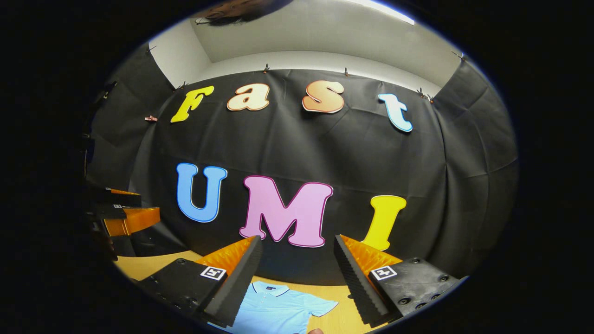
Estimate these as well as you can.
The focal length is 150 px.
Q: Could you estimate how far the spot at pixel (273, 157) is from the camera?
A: 549mm.
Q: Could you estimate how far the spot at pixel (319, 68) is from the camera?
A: 801mm.
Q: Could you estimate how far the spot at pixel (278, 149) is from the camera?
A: 554mm.
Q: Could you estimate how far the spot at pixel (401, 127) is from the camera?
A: 551mm.
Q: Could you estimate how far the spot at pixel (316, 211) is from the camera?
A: 508mm.
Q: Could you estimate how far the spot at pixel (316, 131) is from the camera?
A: 564mm.
